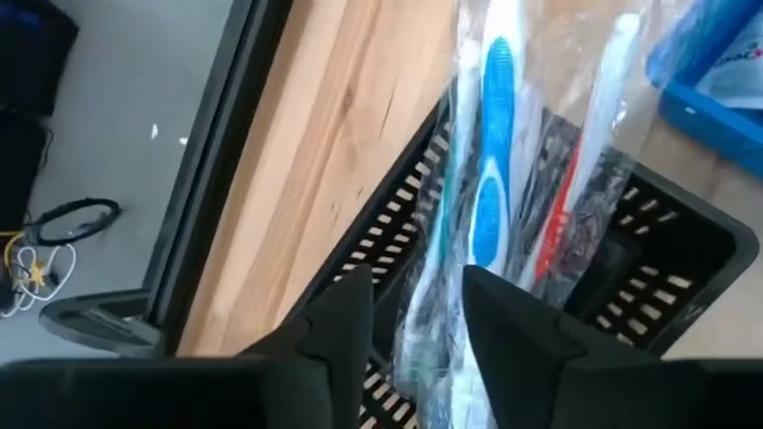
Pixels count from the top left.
[request] I need the approach-axis distance from the fingertips to the black basket at pixel (668, 262).
[reply] 3.3 cm
[request] Quick one: lateral offset from the jaws to the black basket at pixel (668, 262)?
[reply] right by 9.6 cm
